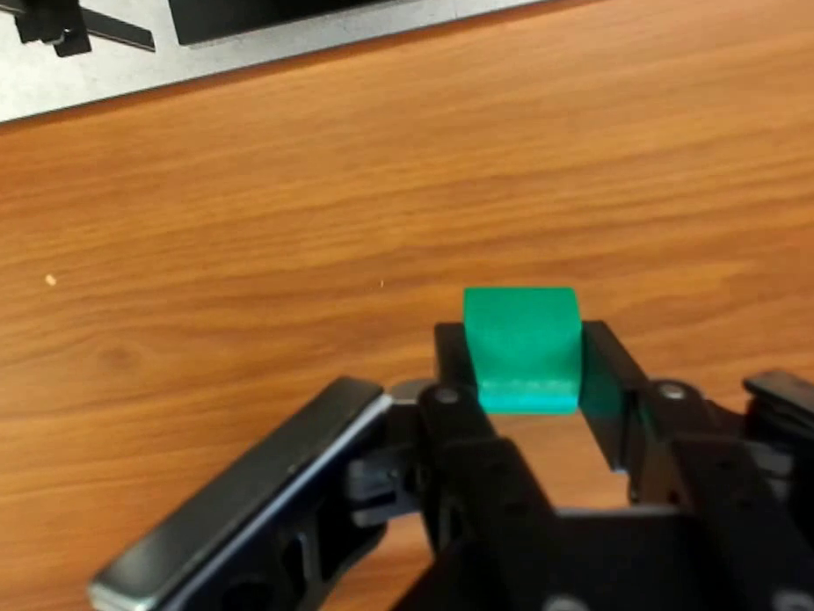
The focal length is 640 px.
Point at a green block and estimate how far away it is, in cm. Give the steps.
Location: (519, 319)
Edges: (523, 288), (523, 413)
Span in the image = 413 - 288 = 125 px
Actual span ~ 3.4 cm
Distance from the camera = focal length * actual span / span in the image = 640 * 3.4 / 125 = 17.4 cm
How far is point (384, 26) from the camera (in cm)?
99.4
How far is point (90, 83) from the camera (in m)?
1.056
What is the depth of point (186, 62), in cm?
103.3
